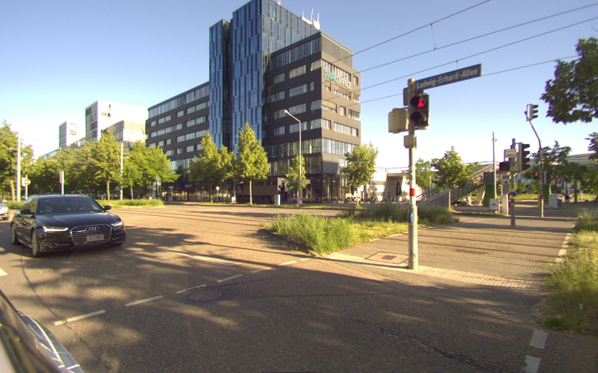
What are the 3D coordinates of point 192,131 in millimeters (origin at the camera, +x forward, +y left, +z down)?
(79415, 25927, -13292)

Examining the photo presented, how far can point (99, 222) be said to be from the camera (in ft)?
27.3

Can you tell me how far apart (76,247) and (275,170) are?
5207 centimetres

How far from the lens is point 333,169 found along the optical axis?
54.7m

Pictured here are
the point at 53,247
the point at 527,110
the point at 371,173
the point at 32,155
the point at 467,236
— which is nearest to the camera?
the point at 53,247

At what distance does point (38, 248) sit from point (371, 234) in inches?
342

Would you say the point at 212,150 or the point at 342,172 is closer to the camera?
the point at 342,172

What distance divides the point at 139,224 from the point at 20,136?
34.2 metres

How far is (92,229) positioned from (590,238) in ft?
44.8

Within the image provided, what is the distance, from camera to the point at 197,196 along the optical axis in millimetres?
78464

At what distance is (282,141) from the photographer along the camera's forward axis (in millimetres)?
58145

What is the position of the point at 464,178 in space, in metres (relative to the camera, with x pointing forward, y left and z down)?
(25.16, -13.82, -0.56)

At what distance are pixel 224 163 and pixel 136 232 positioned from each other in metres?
37.6

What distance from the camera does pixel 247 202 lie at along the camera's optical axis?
1895 inches

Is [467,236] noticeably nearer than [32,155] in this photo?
Yes

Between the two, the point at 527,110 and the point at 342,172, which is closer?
the point at 527,110

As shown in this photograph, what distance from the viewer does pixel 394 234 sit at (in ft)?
32.9

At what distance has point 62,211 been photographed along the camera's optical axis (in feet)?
28.6

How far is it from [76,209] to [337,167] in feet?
156

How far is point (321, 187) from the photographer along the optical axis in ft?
170

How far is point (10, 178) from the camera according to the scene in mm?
39715

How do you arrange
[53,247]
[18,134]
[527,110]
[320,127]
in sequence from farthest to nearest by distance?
[320,127]
[18,134]
[527,110]
[53,247]

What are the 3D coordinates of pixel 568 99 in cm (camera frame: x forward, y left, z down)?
(1255, -1109, -339)
